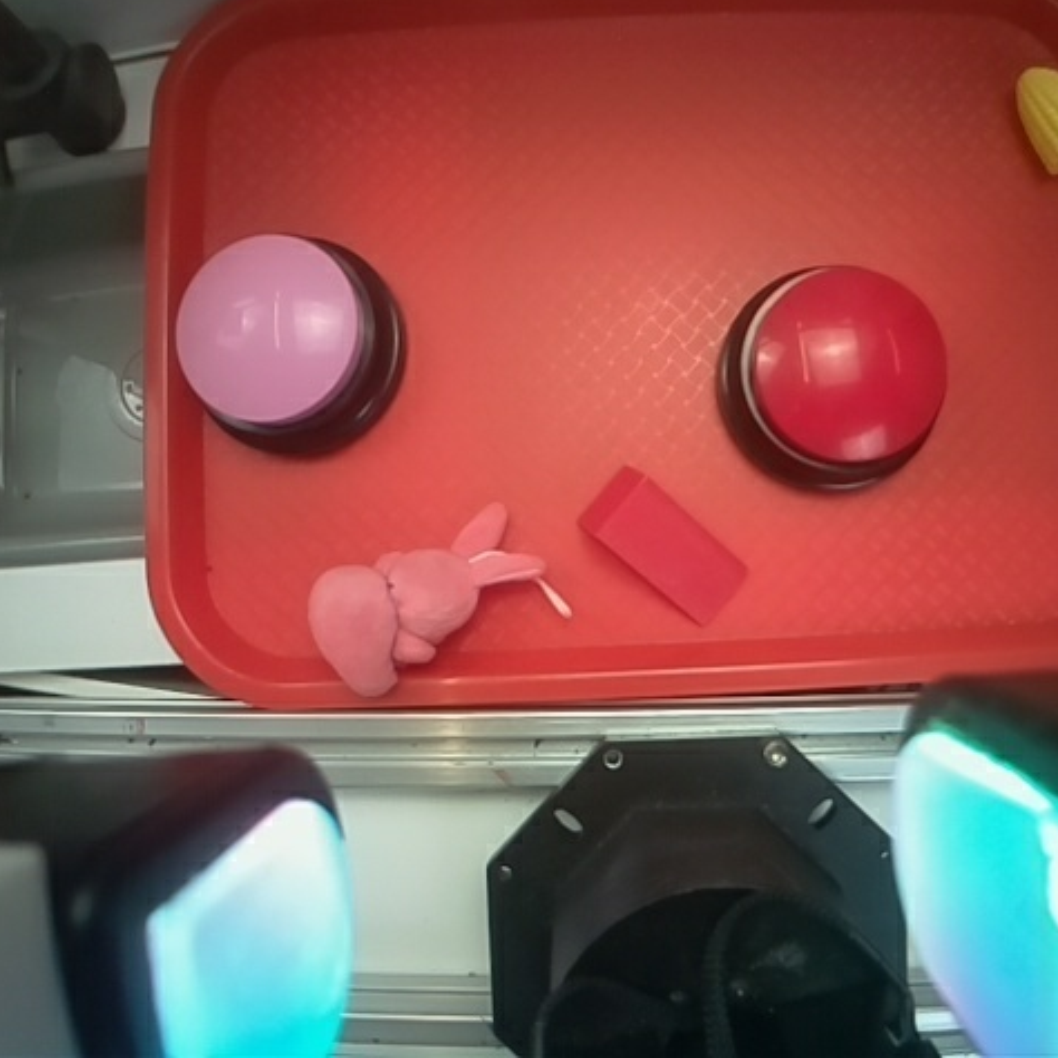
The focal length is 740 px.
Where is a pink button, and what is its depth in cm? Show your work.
Position in the image: (271, 344)
Edge pixels: (271, 235), (271, 425)
Size in pixels = 425 - 235 = 190 px
Actual size ≈ 7.3 cm
Distance from the camera = focal length × actual size / size in pixels = 740 × 7.3 / 190 = 28.4 cm
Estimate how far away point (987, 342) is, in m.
0.308
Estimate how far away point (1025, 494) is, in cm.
30.5
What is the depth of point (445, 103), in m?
0.309
